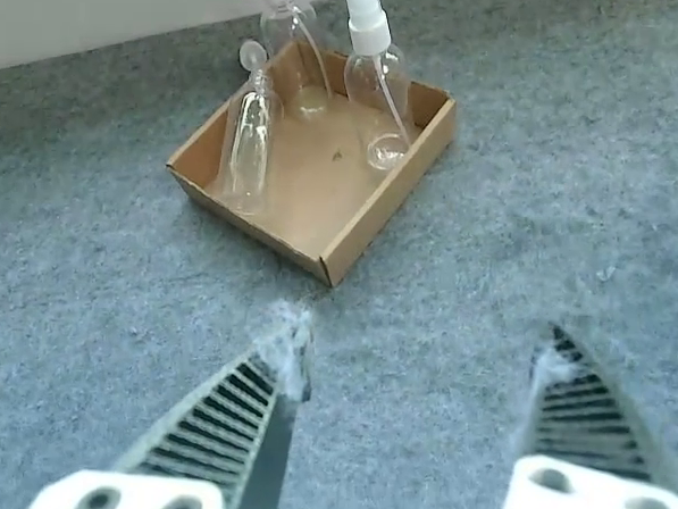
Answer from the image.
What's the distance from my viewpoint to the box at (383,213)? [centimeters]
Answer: 34.3 cm
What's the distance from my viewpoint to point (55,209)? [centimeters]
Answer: 42.9 cm
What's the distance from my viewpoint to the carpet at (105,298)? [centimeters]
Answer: 37.7 cm
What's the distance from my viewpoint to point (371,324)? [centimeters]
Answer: 32.7 cm
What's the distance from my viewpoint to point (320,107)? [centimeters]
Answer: 42.2 cm
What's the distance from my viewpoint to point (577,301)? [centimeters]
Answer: 31.0 cm
